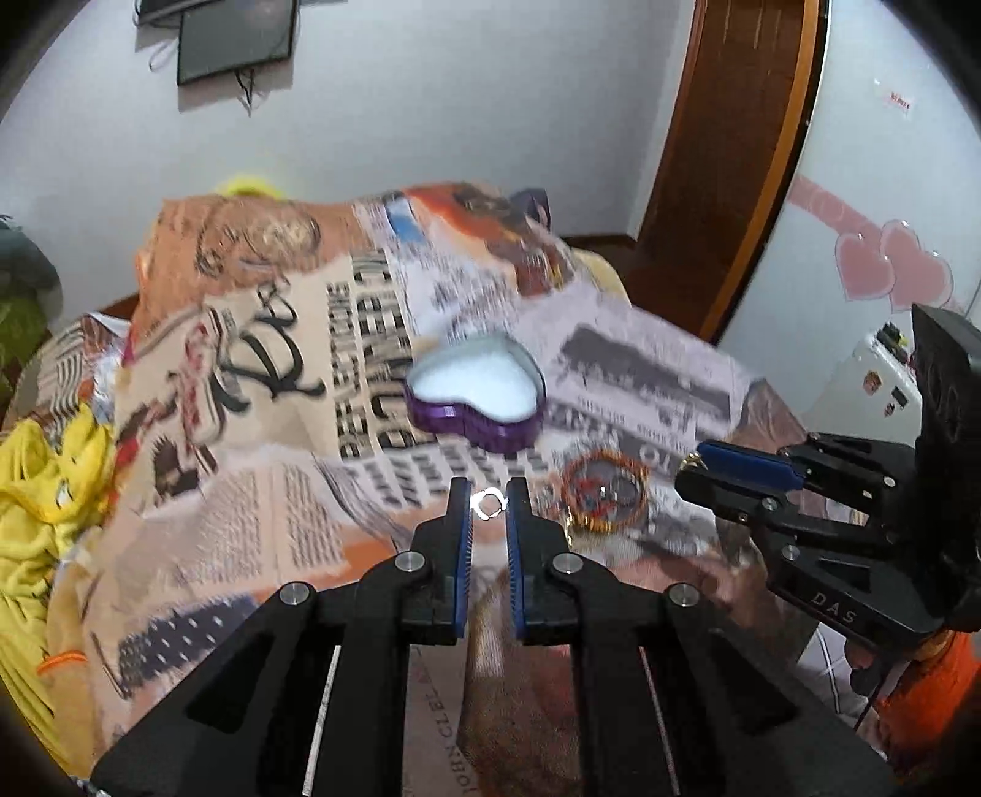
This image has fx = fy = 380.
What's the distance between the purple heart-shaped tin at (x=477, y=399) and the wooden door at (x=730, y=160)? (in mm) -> Roughly 1974 millimeters.
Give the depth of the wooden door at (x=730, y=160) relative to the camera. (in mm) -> Approximately 1317 millimeters.
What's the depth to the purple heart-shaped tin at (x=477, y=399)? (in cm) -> Around 26.4 centimeters.
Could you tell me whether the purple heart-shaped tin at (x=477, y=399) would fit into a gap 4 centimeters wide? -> No
